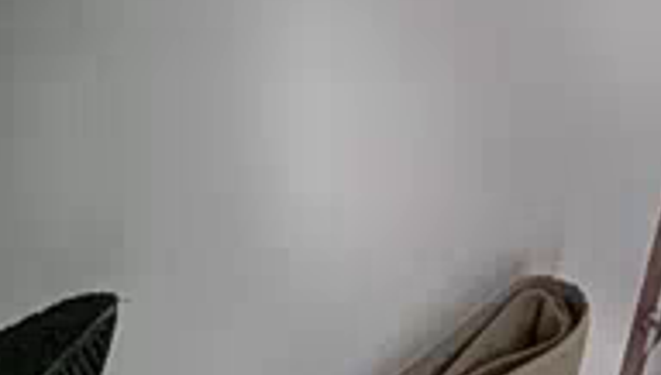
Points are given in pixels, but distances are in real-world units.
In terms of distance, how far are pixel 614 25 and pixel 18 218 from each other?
336 mm

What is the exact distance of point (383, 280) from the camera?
1.249ft

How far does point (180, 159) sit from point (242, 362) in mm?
111

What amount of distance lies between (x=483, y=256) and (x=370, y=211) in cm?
11.7

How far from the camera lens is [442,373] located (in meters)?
0.43

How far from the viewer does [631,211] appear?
56.5 cm

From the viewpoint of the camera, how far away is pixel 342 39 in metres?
0.29

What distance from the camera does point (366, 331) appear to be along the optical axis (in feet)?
1.28

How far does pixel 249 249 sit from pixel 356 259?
6.7 cm

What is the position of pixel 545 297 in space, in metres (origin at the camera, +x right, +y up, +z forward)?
(0.130, -0.066, 0.447)

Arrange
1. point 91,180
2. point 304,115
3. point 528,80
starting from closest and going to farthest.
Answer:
point 91,180 → point 304,115 → point 528,80

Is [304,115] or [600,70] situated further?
[600,70]

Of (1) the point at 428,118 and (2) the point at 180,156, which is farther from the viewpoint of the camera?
(1) the point at 428,118

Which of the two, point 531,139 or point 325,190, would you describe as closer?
point 325,190

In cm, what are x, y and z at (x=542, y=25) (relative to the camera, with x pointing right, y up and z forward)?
(11.0, 8.4, 37.3)

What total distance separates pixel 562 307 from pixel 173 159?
279mm

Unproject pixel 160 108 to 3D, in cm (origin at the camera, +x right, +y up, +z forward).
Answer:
(-5.5, 2.7, 25.2)

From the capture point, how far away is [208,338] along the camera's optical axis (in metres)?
0.32

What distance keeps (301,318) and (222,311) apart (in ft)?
0.15

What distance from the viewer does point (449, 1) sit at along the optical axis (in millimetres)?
318

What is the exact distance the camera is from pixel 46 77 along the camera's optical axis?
22.4 centimetres

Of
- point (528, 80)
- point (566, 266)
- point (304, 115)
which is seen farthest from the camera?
point (566, 266)

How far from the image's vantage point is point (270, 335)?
1.123 feet
